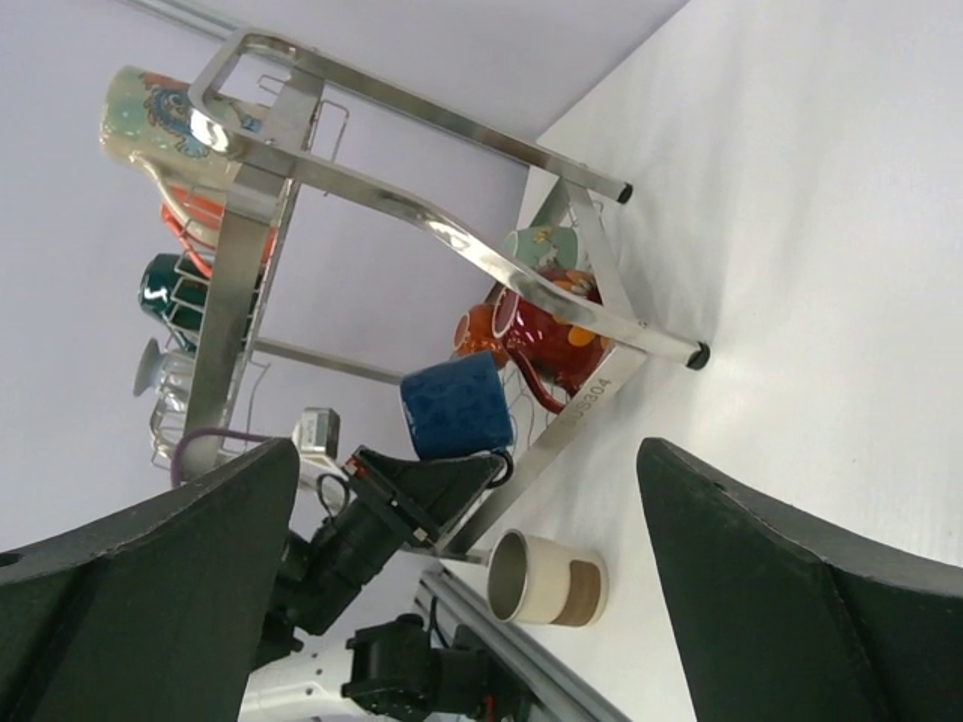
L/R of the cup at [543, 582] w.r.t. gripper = right
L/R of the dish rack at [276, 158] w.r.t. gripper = left
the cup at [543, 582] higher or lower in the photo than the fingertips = lower
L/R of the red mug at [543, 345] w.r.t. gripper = right
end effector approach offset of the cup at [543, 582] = 9.2 cm
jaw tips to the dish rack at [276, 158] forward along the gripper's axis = 27.9 cm
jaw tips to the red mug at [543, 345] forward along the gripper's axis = 26.4 cm
